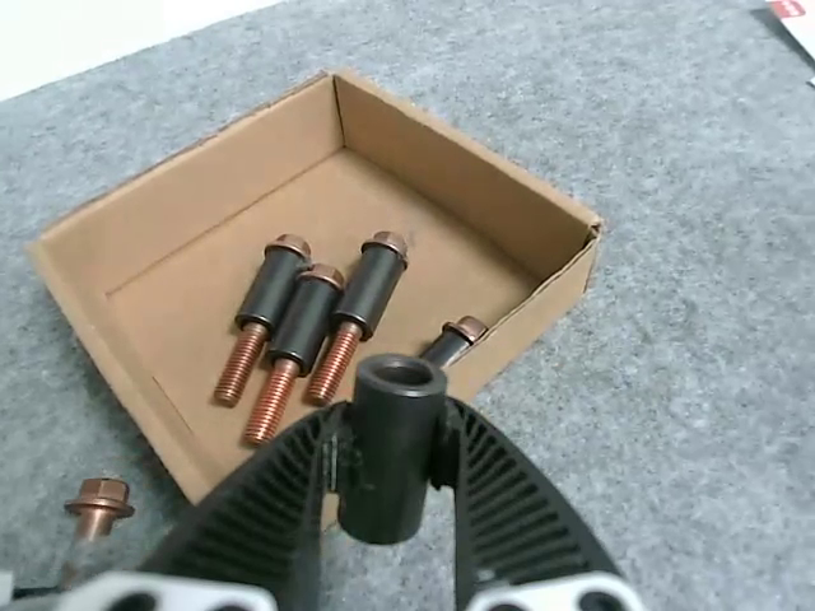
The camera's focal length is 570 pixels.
Find the true width of the black sleeve. Measure in centimeters. Return JSON.
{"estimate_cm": 2.2}
The black sleeve is how far from the camera in centimeters? Return JSON.
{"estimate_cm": 11.5}
Along its longest axis, how long is the black sleeve in centimeters? Return JSON.
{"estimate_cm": 4.0}
